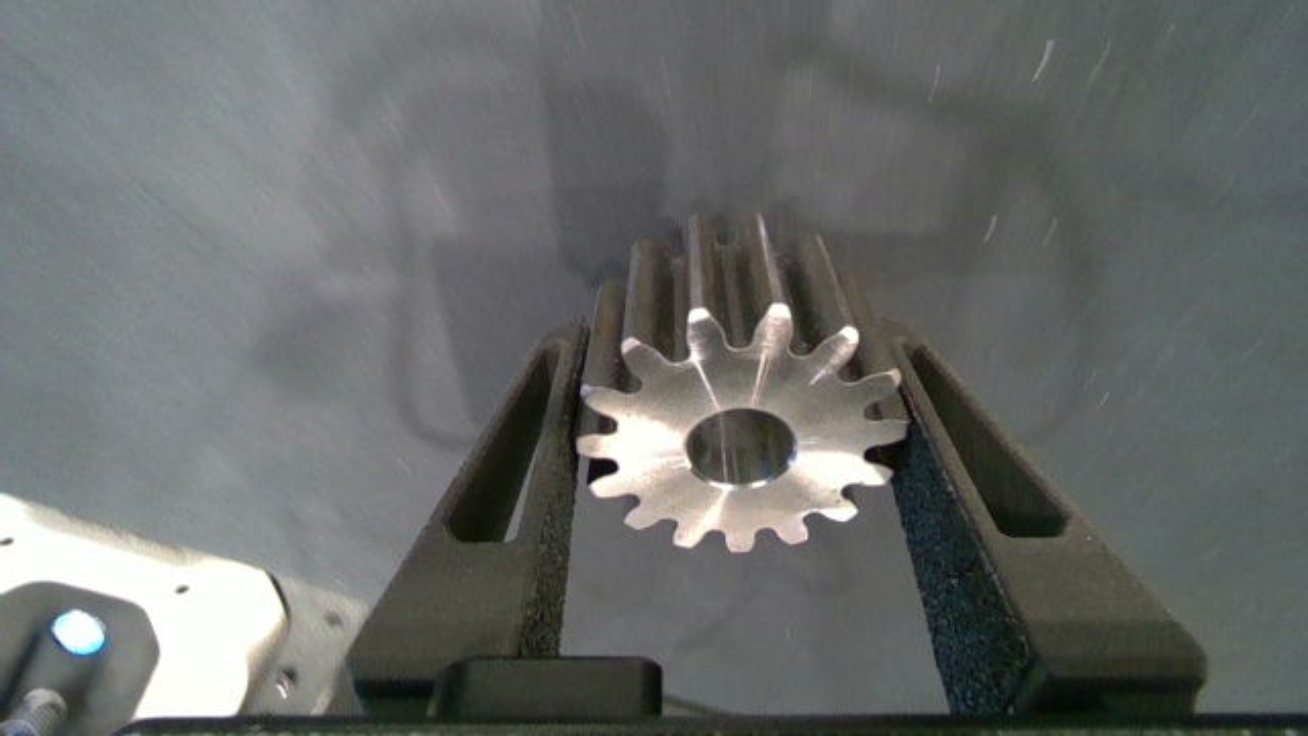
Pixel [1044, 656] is 8.6 centimeters above the work surface.
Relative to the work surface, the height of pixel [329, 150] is 0.0 centimeters.
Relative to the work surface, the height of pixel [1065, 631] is 8.3 centimeters.
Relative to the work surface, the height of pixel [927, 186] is 0.0 centimeters.
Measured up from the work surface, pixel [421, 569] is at 7.6 centimeters.
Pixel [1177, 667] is 8.7 centimeters above the work surface.
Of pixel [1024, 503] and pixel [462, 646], pixel [1024, 503] is lower.
